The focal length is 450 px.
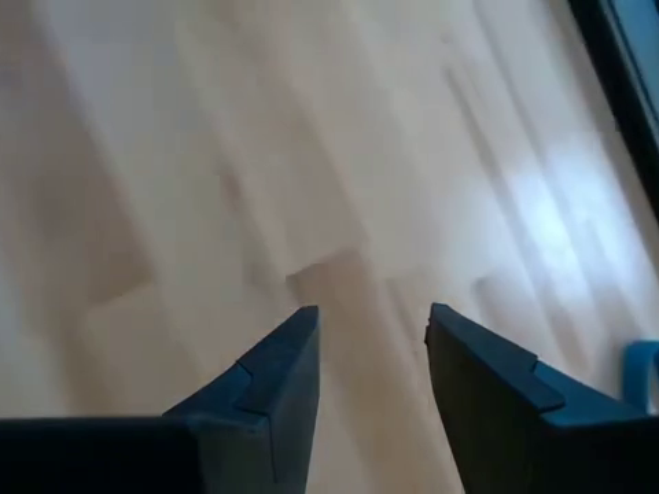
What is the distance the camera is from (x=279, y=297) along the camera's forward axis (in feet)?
0.601

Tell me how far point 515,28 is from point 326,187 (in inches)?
7.10

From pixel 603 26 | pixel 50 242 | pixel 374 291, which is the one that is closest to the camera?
pixel 50 242

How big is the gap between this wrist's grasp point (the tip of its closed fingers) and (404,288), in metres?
0.104

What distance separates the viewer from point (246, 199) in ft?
0.602

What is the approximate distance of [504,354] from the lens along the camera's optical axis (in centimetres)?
7.6

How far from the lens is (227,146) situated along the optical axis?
0.184 meters

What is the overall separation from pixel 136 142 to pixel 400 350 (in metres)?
0.141

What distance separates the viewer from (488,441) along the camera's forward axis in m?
0.072

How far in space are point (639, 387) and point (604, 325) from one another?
0.042 meters

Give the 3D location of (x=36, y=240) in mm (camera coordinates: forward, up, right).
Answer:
(149, 2, -98)

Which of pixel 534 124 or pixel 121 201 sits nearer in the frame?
pixel 121 201

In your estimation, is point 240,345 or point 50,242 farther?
point 240,345

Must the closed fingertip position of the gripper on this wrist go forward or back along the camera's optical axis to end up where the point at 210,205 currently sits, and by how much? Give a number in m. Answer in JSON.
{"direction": "forward", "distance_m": 0.068}

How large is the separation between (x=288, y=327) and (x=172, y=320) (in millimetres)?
91

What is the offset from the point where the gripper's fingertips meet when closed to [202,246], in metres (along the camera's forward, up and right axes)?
(0.064, 0.019, -0.061)

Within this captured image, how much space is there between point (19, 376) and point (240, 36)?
0.155 m

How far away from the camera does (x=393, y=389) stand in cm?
19.9

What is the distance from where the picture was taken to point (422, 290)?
215 mm

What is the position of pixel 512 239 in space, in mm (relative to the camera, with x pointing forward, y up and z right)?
(247, 4, 103)

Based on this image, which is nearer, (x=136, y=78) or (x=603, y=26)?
(x=136, y=78)

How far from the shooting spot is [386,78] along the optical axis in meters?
0.225

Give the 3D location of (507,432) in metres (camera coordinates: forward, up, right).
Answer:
(0.065, -0.028, 0.026)

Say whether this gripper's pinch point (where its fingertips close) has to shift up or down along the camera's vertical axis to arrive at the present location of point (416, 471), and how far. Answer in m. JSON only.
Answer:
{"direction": "down", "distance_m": 0.082}

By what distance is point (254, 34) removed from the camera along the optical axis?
0.647ft

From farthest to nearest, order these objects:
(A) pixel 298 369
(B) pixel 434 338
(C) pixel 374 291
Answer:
(C) pixel 374 291 → (B) pixel 434 338 → (A) pixel 298 369

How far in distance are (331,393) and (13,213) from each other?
0.437ft
